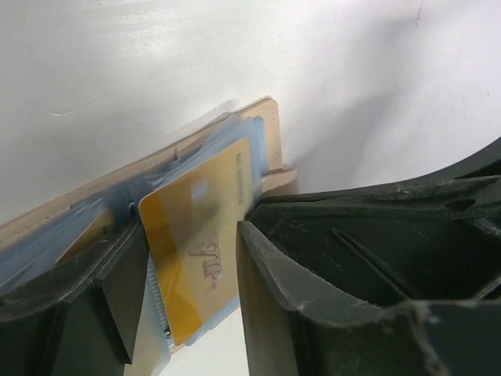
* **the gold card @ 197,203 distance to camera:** 16 cm
